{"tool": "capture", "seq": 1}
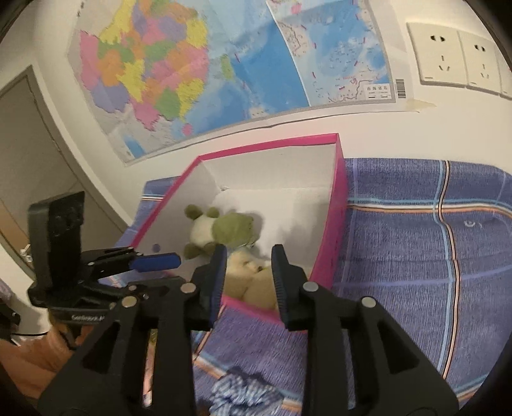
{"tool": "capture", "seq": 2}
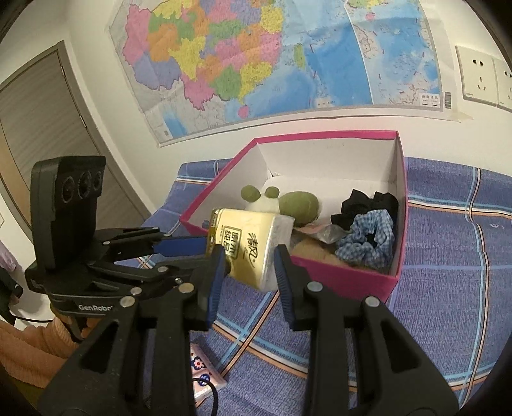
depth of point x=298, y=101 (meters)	0.328
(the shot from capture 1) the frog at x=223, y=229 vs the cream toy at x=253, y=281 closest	cream toy
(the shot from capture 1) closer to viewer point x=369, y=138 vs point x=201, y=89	point x=369, y=138
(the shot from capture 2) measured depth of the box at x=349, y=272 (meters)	0.135
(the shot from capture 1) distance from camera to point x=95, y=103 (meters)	0.509
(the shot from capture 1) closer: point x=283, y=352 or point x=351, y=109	point x=283, y=352
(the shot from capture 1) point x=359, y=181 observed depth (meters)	0.285
